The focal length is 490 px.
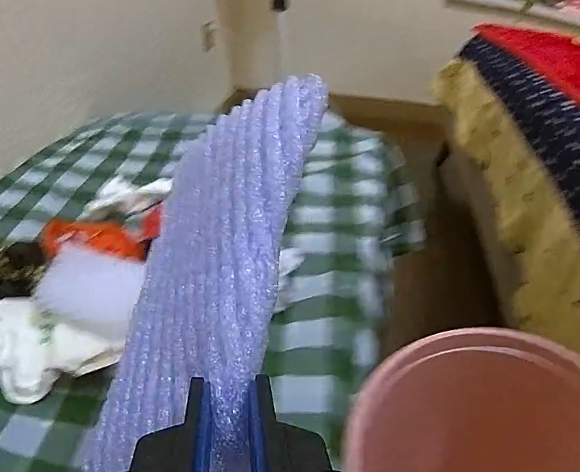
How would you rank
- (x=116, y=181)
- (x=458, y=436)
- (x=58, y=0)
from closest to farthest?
(x=458, y=436) < (x=116, y=181) < (x=58, y=0)

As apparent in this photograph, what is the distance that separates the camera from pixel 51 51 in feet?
2.11

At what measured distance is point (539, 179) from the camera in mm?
566

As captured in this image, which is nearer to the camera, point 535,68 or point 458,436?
point 458,436

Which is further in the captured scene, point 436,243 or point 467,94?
point 436,243

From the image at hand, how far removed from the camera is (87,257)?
1.047 ft

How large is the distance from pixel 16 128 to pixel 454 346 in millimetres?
603

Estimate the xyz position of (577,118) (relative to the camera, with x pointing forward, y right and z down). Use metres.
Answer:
(0.508, 0.353, -0.147)

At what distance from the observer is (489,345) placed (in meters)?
0.37

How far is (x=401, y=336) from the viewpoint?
0.87 m

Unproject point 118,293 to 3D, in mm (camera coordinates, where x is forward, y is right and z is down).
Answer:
(310, -114, 38)

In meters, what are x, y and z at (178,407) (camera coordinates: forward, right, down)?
(0.115, -0.027, 0.043)

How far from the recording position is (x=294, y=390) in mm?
298

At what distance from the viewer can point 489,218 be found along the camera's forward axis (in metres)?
0.81

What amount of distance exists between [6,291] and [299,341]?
240 millimetres

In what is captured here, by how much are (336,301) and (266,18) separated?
1428mm

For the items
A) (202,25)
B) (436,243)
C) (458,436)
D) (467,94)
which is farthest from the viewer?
(202,25)

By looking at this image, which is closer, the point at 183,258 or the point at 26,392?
the point at 183,258

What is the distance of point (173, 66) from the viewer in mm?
1151

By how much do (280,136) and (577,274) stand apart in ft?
1.40

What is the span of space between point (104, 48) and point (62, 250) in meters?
0.63

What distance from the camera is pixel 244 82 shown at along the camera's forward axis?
1.69m

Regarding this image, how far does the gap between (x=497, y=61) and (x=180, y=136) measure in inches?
24.23
